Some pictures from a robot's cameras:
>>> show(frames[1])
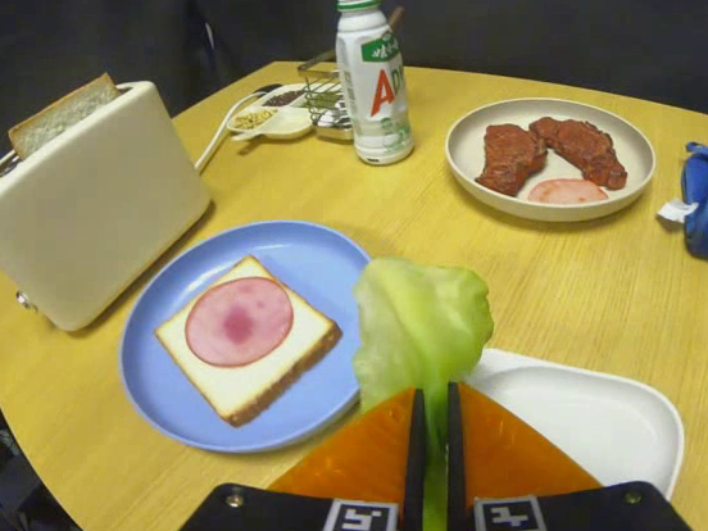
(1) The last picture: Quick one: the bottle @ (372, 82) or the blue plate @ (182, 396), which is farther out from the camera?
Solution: the bottle
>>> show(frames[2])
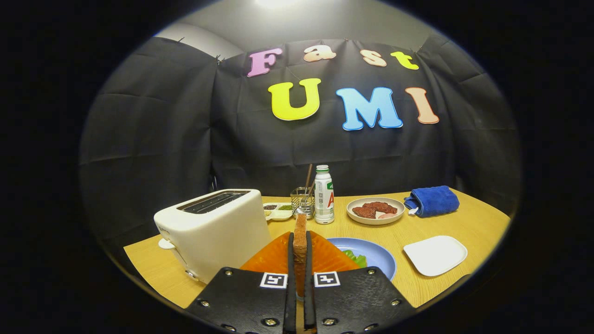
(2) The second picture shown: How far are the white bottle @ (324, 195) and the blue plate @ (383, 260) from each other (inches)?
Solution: 10.9 inches
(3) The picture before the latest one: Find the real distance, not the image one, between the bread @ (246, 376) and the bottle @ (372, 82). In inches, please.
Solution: 12.0 inches
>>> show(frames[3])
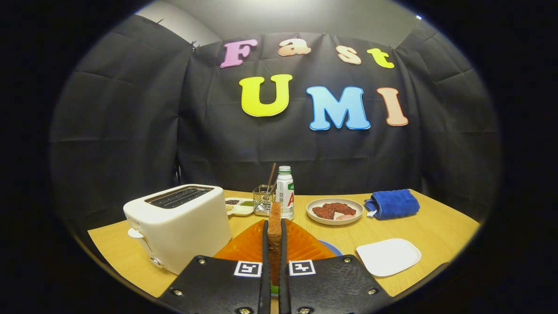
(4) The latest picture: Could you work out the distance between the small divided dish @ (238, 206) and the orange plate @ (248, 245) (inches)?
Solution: 20.6 inches
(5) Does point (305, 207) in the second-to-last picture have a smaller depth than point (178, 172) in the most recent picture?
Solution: yes
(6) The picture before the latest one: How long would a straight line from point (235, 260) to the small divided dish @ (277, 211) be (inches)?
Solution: 14.7 inches
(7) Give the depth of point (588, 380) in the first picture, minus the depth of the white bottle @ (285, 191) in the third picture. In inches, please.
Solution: -10.3 inches
